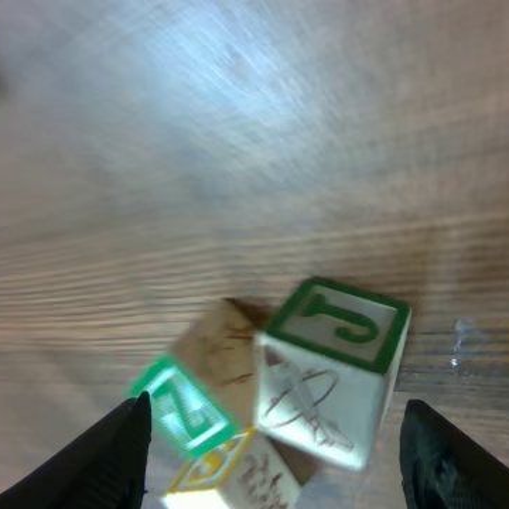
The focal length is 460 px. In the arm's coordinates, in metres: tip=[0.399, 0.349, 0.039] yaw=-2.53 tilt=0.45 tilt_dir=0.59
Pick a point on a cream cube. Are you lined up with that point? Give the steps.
Cream cube: at (331, 340)
Going straight down, the gripper lands at: (301, 381)
Error right in the picture ≈ 0.004 m
Error up in the picture ≈ 0.008 m
Picture right, in the arm's axes = (cos(yaw), sin(yaw)) = (cos(-2.53), sin(-2.53)) = (-0.819, -0.574)
Picture up, in the arm's axes = (-sin(yaw), cos(yaw)) = (0.574, -0.819)
Move = error right * picture right + error up * picture up = 0.004 * (-0.819, -0.574) + 0.008 * (0.574, -0.819) = (0.001, -0.009) m
Target = tip + move = (0.399, 0.349) + (0.001, -0.009) = (0.400, 0.340) m
Distance to move = sqrt(0.001^2 + (-0.009)^2) = 0.009 m
Lined up (within 0.02 m)? 0.009 < 0.02, so yes
